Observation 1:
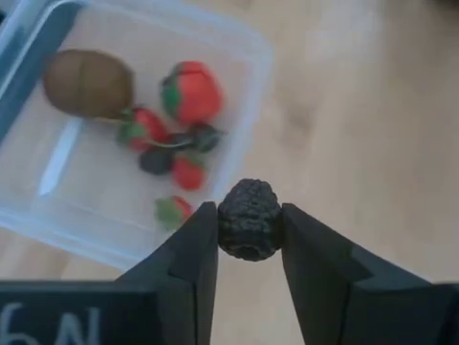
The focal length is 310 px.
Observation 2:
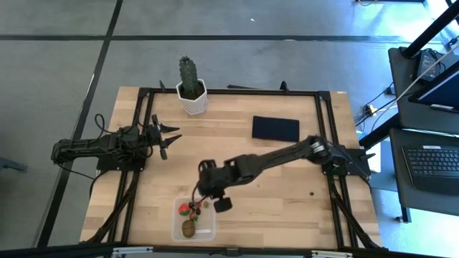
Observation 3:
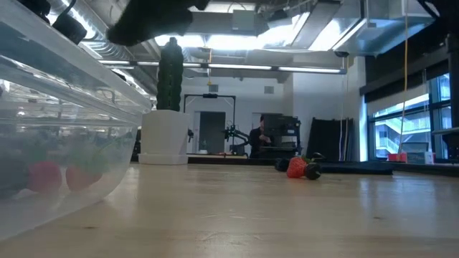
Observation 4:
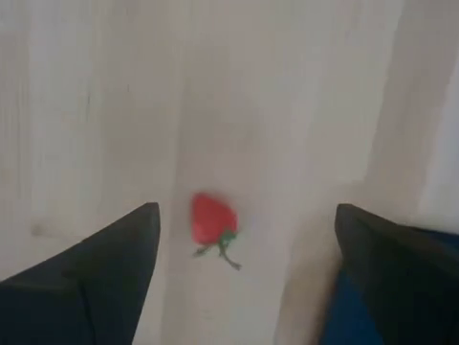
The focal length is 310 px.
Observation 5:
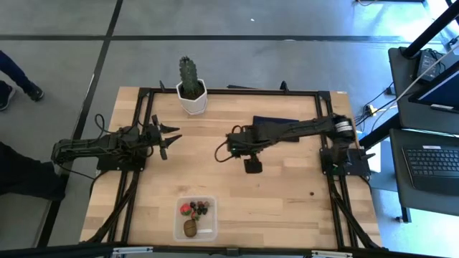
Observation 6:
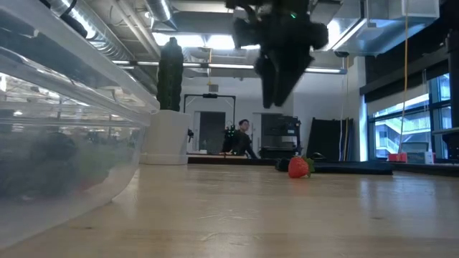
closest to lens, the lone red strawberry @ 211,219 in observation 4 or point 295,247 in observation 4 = the lone red strawberry @ 211,219 in observation 4
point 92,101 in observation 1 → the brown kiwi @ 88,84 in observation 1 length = 1.2 cm
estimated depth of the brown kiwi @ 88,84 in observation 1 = 20.6 cm
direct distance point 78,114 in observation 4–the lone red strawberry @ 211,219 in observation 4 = 10.9 cm
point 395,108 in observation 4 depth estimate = 23.1 cm
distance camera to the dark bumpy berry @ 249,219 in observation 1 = 9.4 cm
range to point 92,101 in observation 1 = 21.0 cm
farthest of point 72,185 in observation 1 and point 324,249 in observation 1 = point 72,185 in observation 1
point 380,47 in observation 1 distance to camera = 30.9 cm
